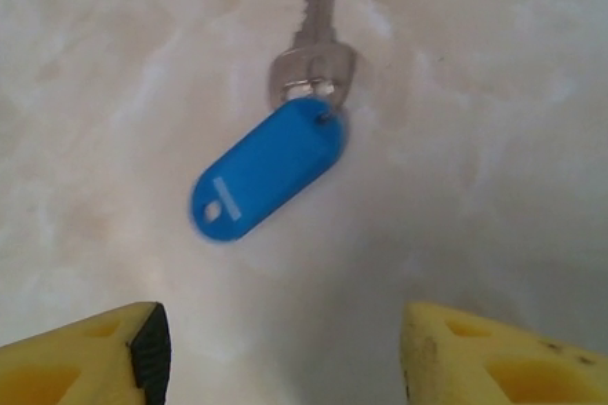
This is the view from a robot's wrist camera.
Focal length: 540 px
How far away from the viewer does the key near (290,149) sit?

Around 5.5 inches.

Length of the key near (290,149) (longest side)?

That's around 1.9 inches.

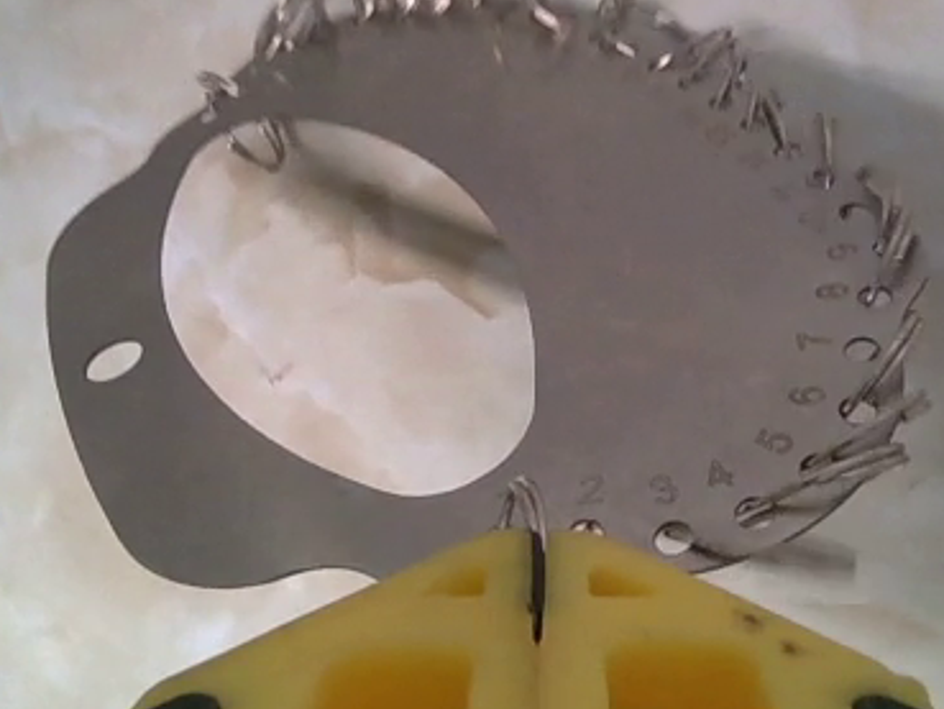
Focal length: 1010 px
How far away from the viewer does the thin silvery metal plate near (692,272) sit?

Around 7.3 inches.

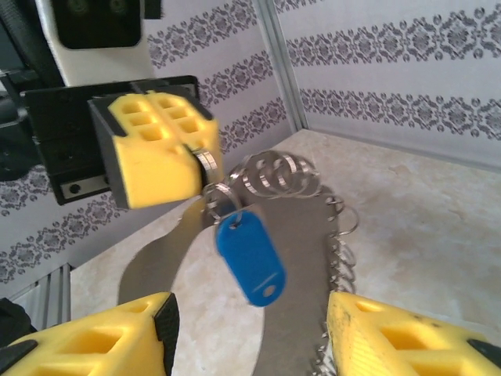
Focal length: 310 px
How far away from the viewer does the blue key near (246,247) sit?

Around 5.3 inches.

